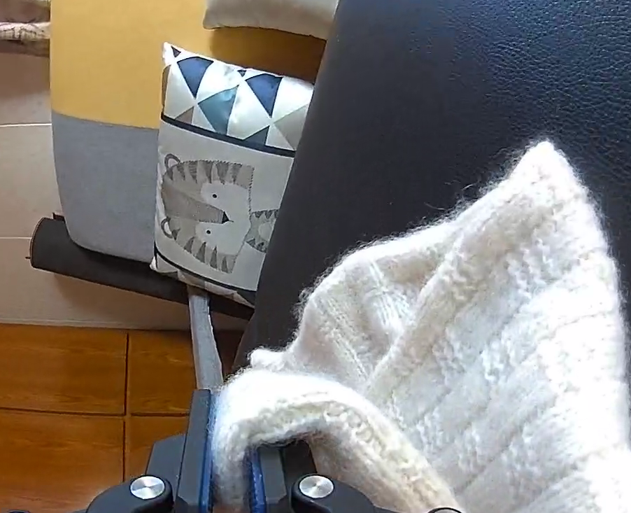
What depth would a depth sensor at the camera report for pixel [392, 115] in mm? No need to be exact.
Depth: 205 mm.
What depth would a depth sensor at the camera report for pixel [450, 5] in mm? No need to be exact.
Depth: 158 mm.
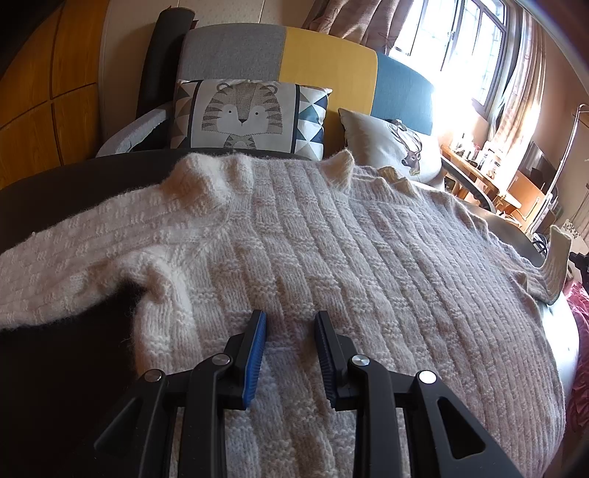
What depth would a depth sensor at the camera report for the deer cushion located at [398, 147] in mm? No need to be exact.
Depth: 678 mm.
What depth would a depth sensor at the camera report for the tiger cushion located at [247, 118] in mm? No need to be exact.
Depth: 585 mm.
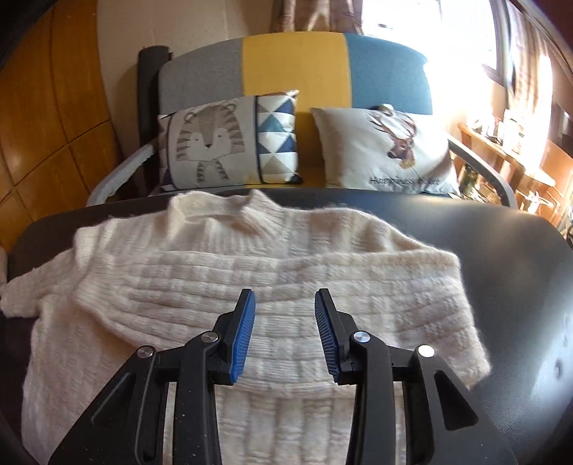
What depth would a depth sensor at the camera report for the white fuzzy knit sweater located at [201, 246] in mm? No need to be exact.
Depth: 213 mm.
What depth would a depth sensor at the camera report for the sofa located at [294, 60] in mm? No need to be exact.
Depth: 588 mm.
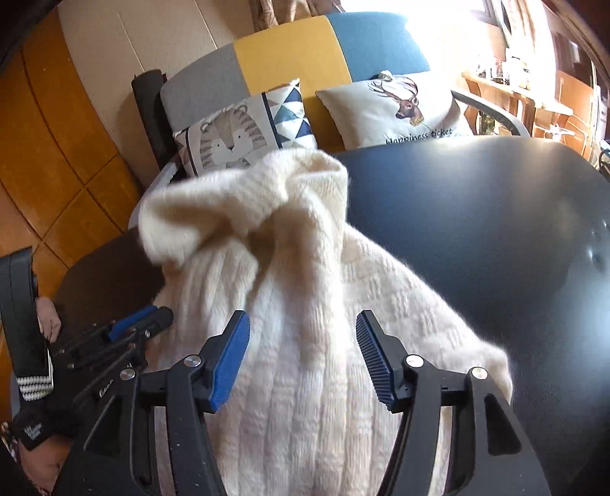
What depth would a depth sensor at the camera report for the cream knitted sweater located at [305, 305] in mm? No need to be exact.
Depth: 160 mm.
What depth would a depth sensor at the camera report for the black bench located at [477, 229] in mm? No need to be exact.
Depth: 210 mm.
